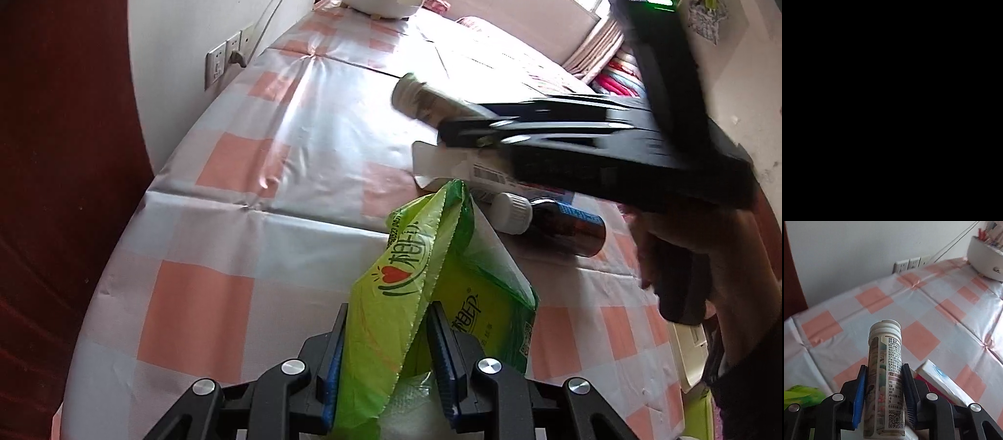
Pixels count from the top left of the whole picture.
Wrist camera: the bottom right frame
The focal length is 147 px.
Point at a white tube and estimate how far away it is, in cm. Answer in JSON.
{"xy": [885, 380], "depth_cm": 10.7}
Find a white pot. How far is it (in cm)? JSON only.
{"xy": [990, 261], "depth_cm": 34.9}
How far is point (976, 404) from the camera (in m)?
0.069
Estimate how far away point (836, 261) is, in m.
0.412
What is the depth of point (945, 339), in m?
0.239
